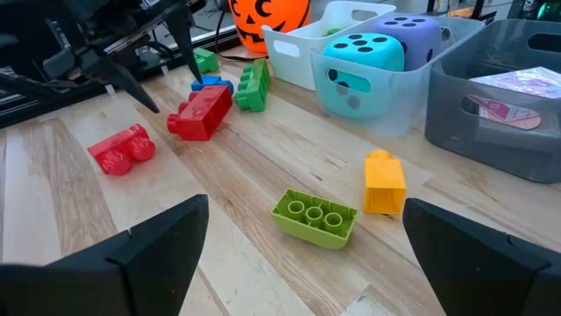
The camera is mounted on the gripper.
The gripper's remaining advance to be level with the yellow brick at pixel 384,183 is 11.5 cm.
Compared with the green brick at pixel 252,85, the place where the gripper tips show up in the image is lower.
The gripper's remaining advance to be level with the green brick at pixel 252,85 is 32.5 cm.
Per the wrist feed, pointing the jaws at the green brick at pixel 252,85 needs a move up.
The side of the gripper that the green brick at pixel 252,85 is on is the left.
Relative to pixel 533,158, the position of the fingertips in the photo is lower.
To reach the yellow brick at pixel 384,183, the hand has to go right.
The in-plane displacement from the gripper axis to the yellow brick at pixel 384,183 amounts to 7.2 cm right and 4.3 cm down.
